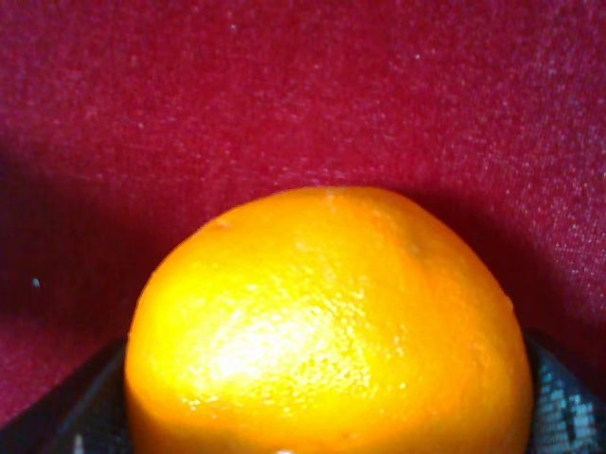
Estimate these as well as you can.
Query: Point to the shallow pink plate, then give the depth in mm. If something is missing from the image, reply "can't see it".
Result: can't see it
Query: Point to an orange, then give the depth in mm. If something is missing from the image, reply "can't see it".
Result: [327, 322], 86 millimeters
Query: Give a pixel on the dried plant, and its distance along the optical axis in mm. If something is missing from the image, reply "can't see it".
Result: can't see it
